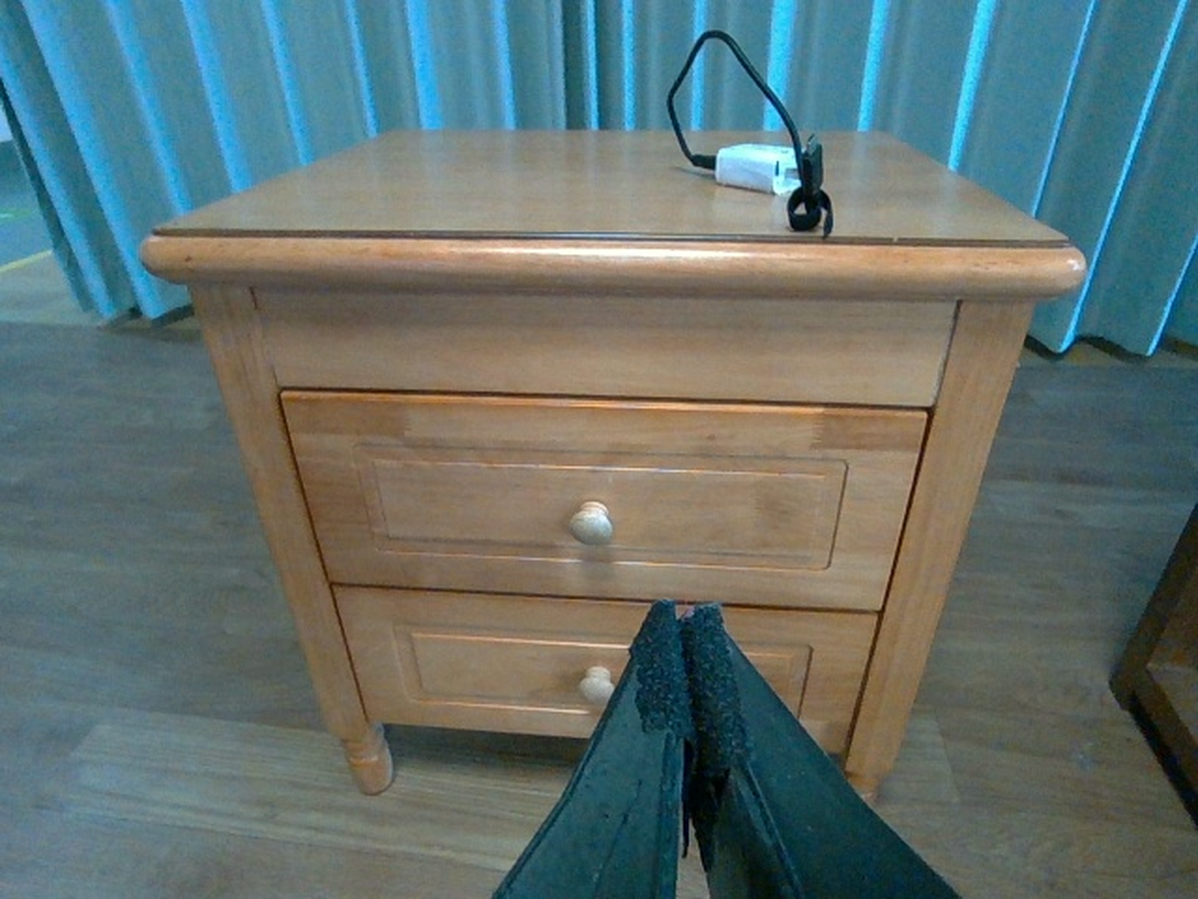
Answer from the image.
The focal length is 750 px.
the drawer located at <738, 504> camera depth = 45.0 cm
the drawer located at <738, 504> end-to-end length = 37.0 cm
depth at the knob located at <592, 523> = 44.4 cm
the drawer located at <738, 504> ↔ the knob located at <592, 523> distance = 8.9 cm
